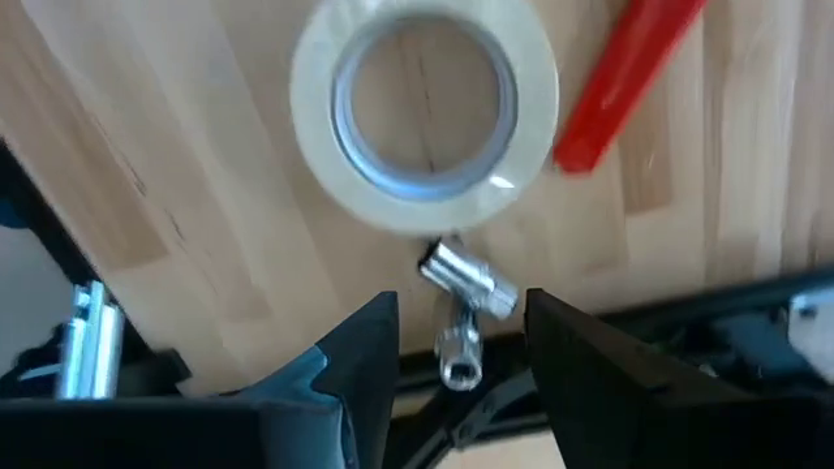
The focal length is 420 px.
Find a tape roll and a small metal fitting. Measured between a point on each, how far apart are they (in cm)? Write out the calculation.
Tape roll: pixel (424, 111), depth ≈ 21.7 cm
Small metal fitting: pixel (464, 287), depth ≈ 23.8 cm
Offset across the image ≈ 9.6 cm
Depth offset = 23.8 - 21.7 = 2.1 cm
Total distance = √(offset across the image² + depth offset²) = √(9.6² + 2.1²) = 9.8 cm
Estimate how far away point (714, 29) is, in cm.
19.9
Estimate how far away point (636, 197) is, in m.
0.236
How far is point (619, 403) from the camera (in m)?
0.064
